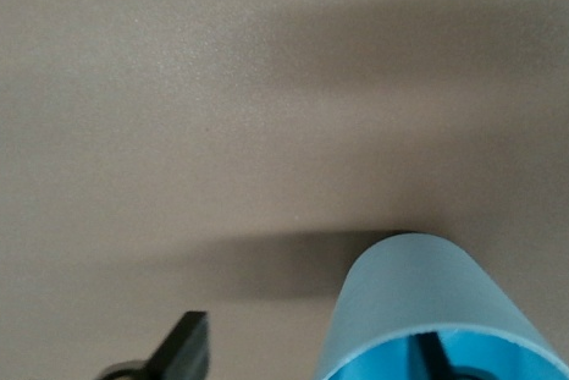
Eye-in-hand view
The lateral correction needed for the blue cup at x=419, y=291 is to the right.
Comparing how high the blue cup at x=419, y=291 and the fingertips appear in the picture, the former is higher.
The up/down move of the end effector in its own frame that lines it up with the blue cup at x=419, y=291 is 3.3 cm up.
